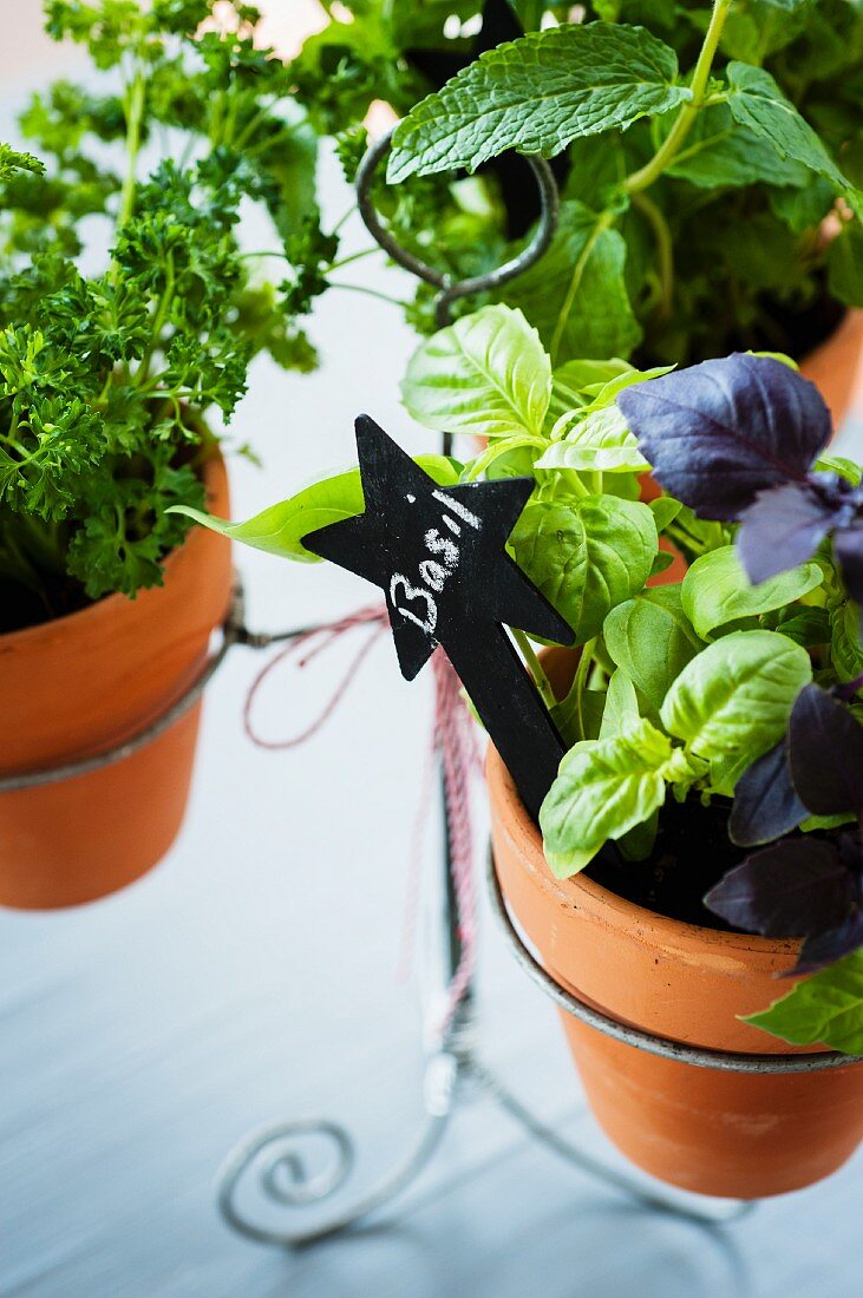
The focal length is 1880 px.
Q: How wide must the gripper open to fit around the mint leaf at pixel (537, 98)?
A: The breadth of the mint leaf at pixel (537, 98) is about 26 millimetres.
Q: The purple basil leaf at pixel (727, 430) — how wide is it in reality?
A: From the image, the width of the purple basil leaf at pixel (727, 430) is estimated at 31 millimetres.
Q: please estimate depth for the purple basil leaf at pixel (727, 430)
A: The camera's distance to the purple basil leaf at pixel (727, 430) comes out to 368 millimetres.
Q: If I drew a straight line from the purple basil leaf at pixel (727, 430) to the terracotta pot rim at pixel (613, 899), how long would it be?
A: Straight-line distance, the purple basil leaf at pixel (727, 430) to the terracotta pot rim at pixel (613, 899): 104 millimetres.
